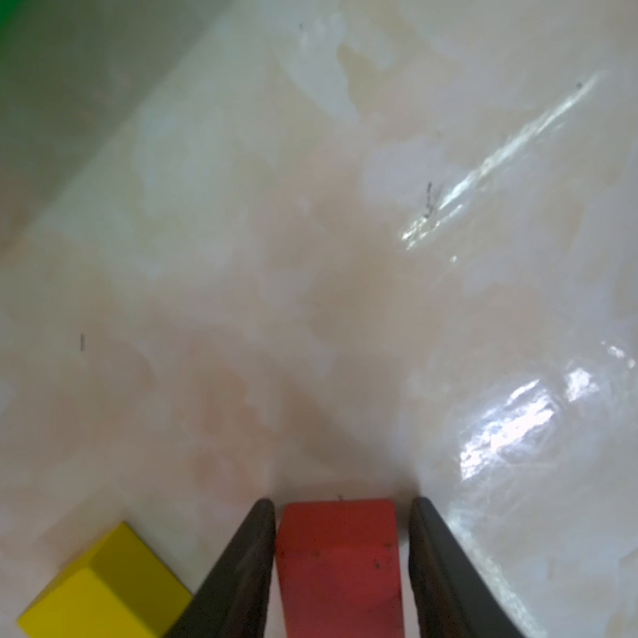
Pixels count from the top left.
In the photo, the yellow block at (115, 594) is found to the left of the gripper.
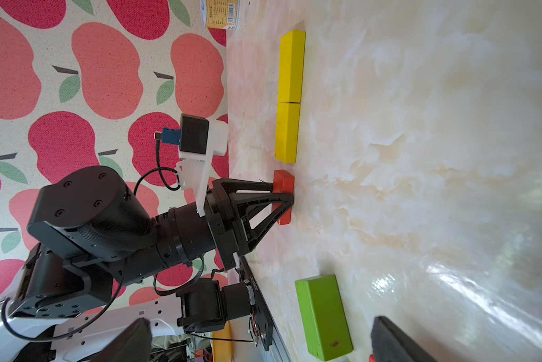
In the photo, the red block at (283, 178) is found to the right of the gripper.
